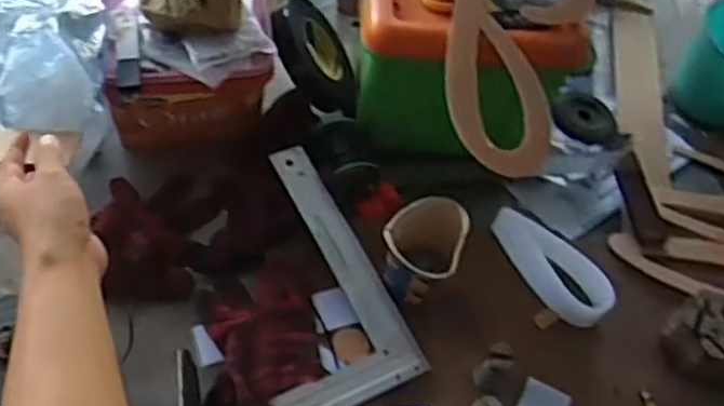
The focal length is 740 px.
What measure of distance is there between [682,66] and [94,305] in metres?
0.751

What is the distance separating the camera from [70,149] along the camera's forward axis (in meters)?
0.641

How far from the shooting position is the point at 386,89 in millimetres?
778

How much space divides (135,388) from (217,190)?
22.4cm

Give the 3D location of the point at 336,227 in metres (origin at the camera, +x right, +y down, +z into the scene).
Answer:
(-0.029, 0.023, 0.735)

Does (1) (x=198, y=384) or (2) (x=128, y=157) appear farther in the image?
(2) (x=128, y=157)

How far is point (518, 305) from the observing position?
30.42 inches

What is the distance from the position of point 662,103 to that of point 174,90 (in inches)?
23.04

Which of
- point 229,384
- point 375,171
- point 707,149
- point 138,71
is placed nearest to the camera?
point 229,384

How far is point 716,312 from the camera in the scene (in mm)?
719

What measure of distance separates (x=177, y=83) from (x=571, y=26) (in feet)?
1.229

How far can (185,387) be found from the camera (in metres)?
0.627

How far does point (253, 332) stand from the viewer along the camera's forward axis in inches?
26.94

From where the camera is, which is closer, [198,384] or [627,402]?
[198,384]

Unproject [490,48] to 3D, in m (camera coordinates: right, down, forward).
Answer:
(0.112, -0.143, 0.702)

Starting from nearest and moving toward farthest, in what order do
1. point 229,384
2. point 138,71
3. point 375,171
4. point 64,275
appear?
point 64,275
point 229,384
point 138,71
point 375,171

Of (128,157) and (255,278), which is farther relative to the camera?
(128,157)

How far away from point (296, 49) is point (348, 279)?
25.2cm

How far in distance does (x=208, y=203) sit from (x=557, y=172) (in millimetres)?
374

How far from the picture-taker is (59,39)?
62.4cm

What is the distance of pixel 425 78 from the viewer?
75.4 centimetres

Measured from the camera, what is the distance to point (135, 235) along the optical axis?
718 mm

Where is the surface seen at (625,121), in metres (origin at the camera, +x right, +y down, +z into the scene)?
(0.299, -0.097, 0.929)
